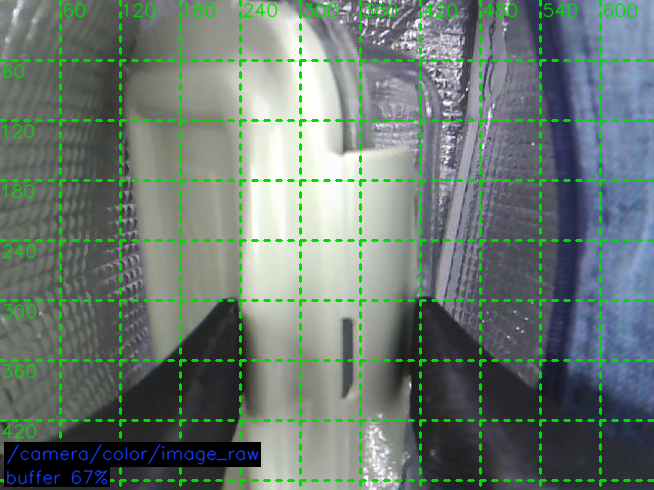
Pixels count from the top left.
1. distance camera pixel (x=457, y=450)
Approximately 7.9 centimeters
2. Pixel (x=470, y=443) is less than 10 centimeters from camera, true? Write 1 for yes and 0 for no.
1
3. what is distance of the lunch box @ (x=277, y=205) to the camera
Approximately 9.4 centimeters
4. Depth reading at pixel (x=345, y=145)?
Approximately 9.3 centimeters
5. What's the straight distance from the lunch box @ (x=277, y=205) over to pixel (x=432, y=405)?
Approximately 4.8 centimeters
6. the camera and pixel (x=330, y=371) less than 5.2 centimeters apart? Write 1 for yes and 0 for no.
0
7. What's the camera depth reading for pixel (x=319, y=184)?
Approximately 9.1 centimeters
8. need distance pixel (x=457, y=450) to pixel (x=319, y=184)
Approximately 4.9 centimeters
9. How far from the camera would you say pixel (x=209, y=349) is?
Approximately 9.1 centimeters
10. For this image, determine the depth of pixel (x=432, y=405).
Approximately 9.4 centimeters
